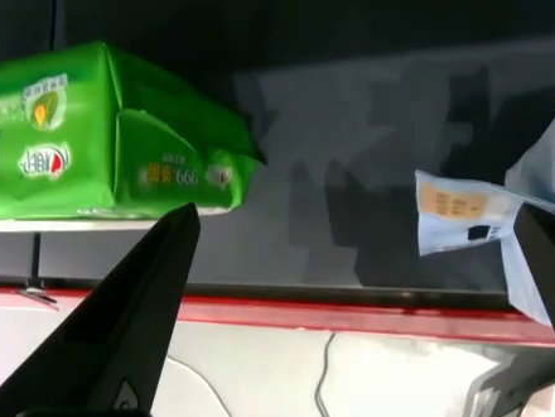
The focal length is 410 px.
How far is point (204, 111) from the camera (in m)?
0.20
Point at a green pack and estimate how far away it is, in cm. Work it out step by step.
Pixel: (72, 134)
Opposite edges: (88, 44), (91, 218)
Apparent size = √((91 − 88)² + (218 − 44)²) = 174 px
Actual size ≈ 6.6 cm
Distance = focal length × actual size / apparent size = 410 × 6.6 / 174 = 15.6 cm
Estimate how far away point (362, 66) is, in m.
0.23
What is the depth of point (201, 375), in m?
1.27
